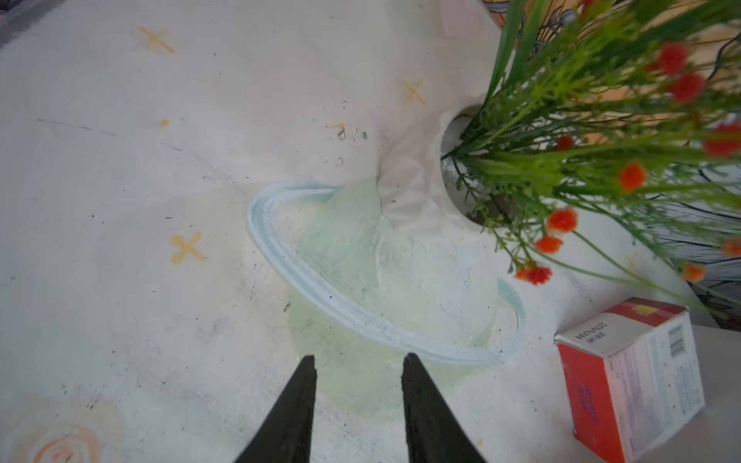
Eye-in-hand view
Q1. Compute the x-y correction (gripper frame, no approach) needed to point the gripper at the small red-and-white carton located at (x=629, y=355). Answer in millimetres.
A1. right: 248 mm, down: 123 mm

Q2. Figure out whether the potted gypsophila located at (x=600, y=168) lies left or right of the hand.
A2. right

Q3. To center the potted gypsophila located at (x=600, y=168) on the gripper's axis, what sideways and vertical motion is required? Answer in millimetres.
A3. right: 90 mm, up: 62 mm

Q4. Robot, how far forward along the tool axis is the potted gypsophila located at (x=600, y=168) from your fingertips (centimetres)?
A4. 3.4 cm

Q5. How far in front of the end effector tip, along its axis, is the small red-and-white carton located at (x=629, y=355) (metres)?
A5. 0.101 m

